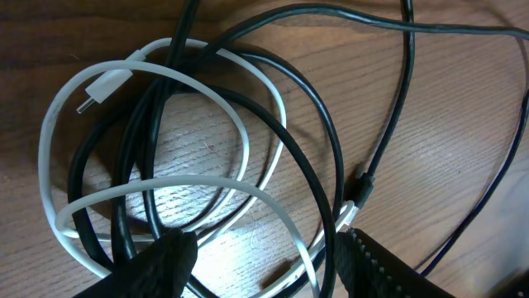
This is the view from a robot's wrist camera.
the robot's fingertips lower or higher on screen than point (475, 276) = Higher.
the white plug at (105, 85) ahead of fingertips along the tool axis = 2.7 cm.
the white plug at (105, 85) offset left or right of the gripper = Left 5.8 cm.
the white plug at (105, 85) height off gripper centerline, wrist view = Up 5.0 cm.
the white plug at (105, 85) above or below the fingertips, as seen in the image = Above.
